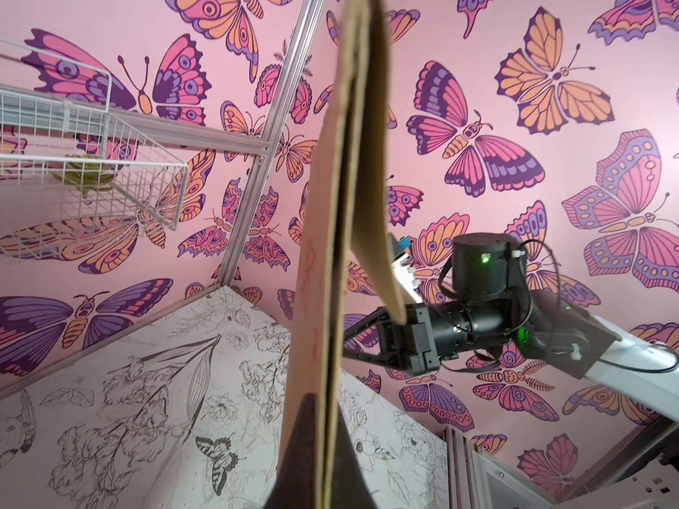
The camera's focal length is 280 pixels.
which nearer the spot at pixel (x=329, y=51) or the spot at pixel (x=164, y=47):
the spot at pixel (x=164, y=47)
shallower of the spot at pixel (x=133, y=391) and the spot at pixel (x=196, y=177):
the spot at pixel (x=133, y=391)
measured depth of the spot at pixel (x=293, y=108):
71.4cm
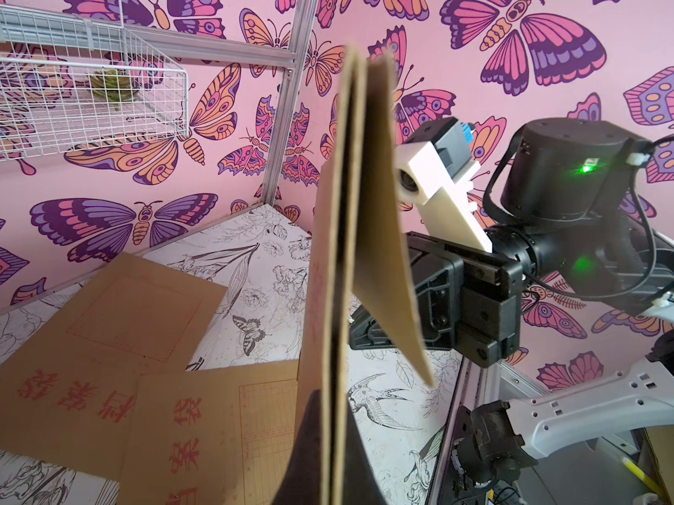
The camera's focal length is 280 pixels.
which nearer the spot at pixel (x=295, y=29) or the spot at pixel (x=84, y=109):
the spot at pixel (x=84, y=109)
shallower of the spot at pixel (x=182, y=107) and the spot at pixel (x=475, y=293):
the spot at pixel (x=475, y=293)
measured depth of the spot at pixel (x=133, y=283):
56.2cm
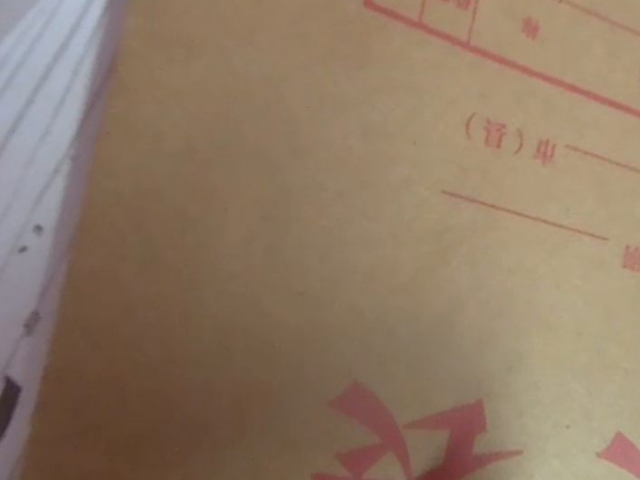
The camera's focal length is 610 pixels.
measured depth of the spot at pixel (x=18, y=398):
9.6cm
